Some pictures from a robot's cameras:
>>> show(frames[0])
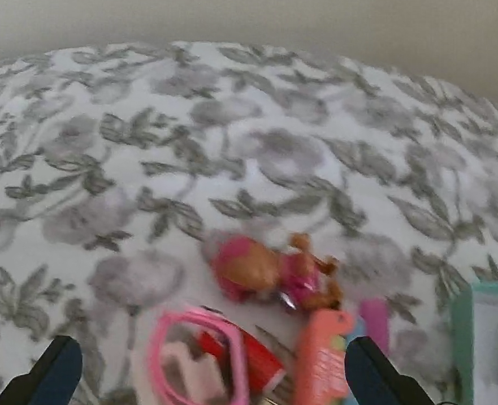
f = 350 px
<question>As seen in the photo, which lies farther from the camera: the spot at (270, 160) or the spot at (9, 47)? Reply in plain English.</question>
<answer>That's the spot at (9, 47).</answer>
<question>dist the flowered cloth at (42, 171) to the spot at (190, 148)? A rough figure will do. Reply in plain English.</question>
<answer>Just about 6 in.</answer>
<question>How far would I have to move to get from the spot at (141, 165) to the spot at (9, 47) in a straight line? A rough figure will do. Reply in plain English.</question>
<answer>My estimate is 17 in.</answer>
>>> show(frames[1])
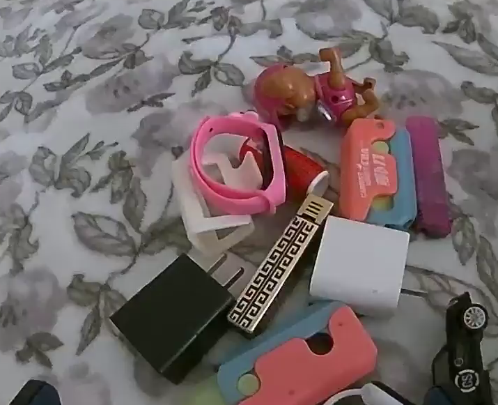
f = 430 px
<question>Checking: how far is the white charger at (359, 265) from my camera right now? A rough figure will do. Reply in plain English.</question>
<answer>Around 7 in.</answer>
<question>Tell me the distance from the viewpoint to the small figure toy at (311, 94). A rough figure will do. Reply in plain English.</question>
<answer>About 10 in from the camera.</answer>
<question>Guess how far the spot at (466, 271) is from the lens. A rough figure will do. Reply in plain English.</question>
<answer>Close to 8 in.</answer>
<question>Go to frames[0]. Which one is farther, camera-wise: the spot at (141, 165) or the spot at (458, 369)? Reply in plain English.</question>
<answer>The spot at (141, 165), by depth.</answer>
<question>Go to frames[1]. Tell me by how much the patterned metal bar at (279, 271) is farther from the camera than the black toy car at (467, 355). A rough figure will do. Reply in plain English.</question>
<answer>Estimated 2 in.</answer>
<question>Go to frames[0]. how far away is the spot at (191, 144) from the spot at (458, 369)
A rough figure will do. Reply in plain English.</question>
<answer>Just about 11 in.</answer>
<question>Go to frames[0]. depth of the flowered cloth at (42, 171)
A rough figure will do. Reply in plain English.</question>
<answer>11 in or so.</answer>
